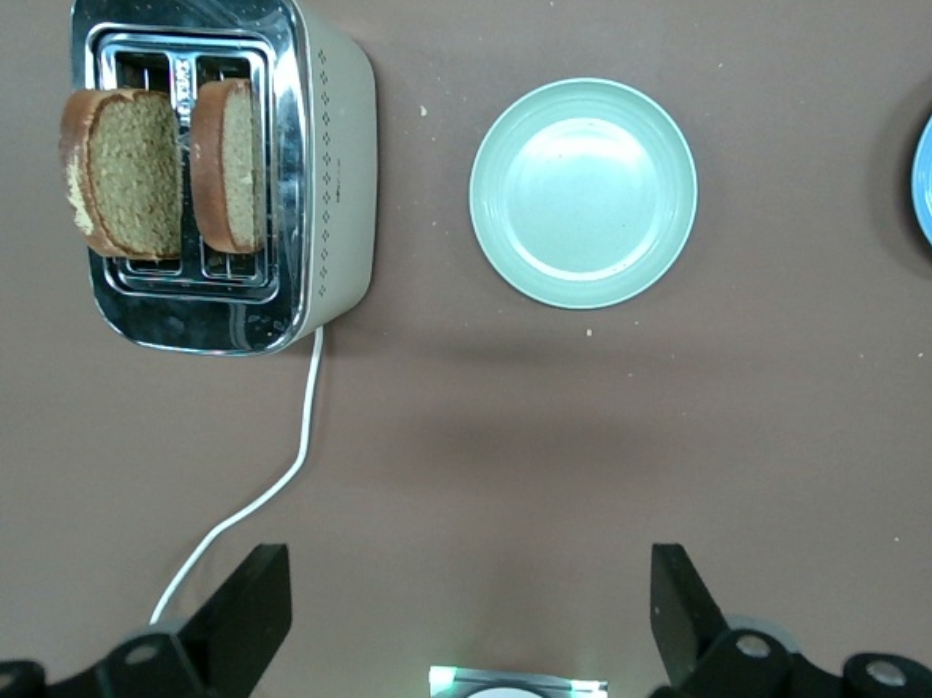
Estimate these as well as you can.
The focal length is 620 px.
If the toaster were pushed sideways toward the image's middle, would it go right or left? right
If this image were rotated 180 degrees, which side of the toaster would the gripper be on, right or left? left
